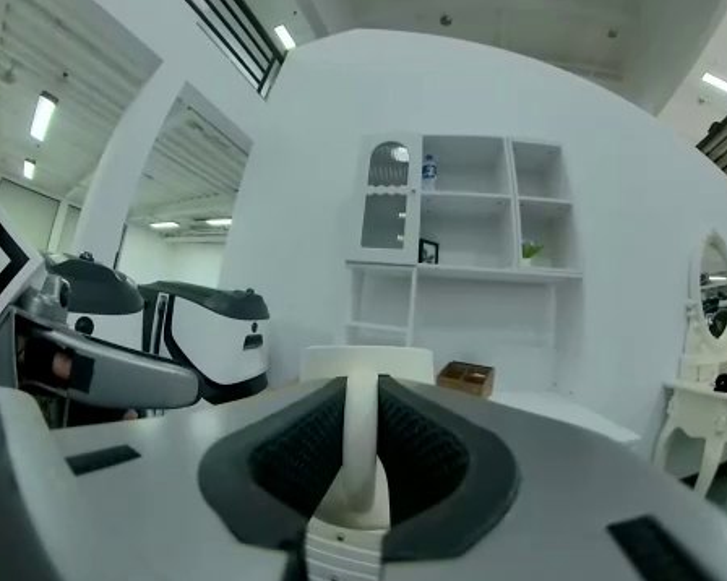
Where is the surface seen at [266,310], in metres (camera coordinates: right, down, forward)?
(-0.521, 0.117, 1.285)

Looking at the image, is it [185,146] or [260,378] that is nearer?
[260,378]

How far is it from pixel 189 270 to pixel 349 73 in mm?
5196

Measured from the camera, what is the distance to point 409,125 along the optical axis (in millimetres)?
1329

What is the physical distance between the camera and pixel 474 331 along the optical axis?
1.131 m

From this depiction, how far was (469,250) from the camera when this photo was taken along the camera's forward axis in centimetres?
114.2

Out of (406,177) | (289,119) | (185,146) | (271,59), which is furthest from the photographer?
(185,146)

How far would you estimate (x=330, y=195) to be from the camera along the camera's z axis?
4.756 ft

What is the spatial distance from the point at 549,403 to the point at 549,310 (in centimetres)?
45.2

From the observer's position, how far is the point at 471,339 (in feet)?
3.709

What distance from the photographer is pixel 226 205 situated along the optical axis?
345.2 cm

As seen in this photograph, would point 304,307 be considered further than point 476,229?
Yes

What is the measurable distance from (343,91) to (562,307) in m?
2.042

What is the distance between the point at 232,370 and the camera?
1.002 meters

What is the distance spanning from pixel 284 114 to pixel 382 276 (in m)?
1.662

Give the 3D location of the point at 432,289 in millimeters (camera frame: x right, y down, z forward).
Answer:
(343, 0, 1199)

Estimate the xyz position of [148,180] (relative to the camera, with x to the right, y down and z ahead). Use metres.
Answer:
(-3.354, -1.583, 2.821)

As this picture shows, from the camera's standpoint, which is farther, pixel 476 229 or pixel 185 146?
pixel 185 146

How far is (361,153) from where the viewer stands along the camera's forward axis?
105.0 centimetres

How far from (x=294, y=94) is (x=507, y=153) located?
6.092ft

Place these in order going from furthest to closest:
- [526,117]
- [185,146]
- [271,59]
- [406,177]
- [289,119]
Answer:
[185,146], [271,59], [289,119], [526,117], [406,177]

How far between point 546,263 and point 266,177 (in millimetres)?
1883

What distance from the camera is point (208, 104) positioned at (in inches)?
51.81
